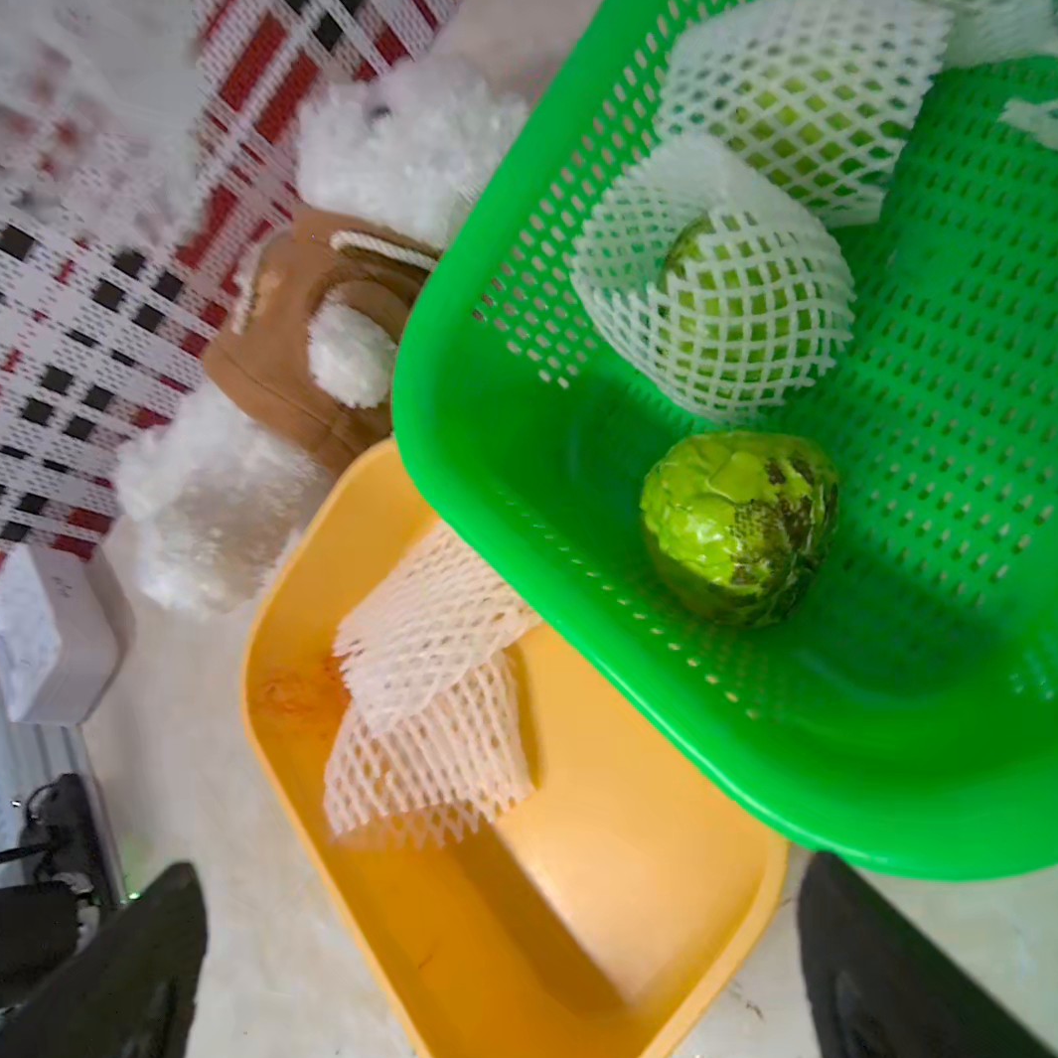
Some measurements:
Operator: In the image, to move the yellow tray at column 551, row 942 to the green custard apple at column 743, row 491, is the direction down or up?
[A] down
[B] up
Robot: [B]
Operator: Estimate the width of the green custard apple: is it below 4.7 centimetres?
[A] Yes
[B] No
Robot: [B]
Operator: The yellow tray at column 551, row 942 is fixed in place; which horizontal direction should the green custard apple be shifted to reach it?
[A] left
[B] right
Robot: [A]
